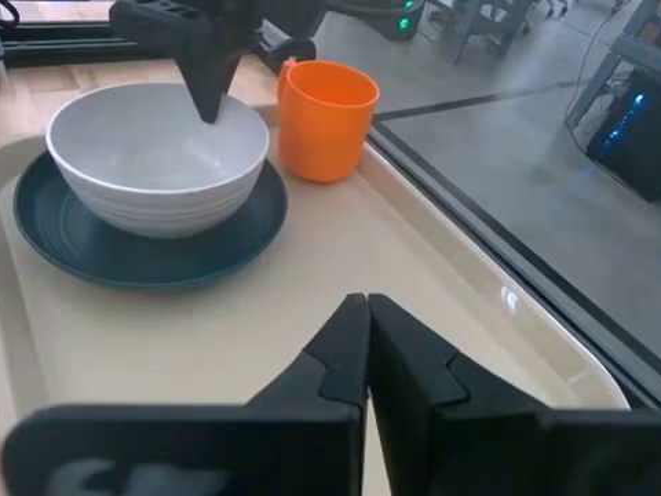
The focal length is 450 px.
Which is further into the scene, the point at (649, 302) or the point at (298, 290)? Reply in plain English.
When the point at (649, 302) and the point at (298, 290) are compared by camera distance, the farther is the point at (649, 302).
Which is further into the scene, the point at (387, 334) or the orange cup at (325, 117)? Reply in plain English.
When the point at (387, 334) and the orange cup at (325, 117) are compared by camera distance, the farther is the orange cup at (325, 117).
Which is further into the scene, the point at (241, 318) or the point at (551, 62)? Reply in plain English.
When the point at (241, 318) and the point at (551, 62) are compared by camera distance, the farther is the point at (551, 62).
Which is further into the scene, the point at (189, 172) or the point at (102, 320)? Reply in plain English.
When the point at (189, 172) and the point at (102, 320) are compared by camera distance, the farther is the point at (189, 172).
Between the point at (241, 318) and the orange cup at (325, 117), how far is it? Reply in plain English.
The actual distance between the orange cup at (325, 117) and the point at (241, 318) is close to 18.7 cm.
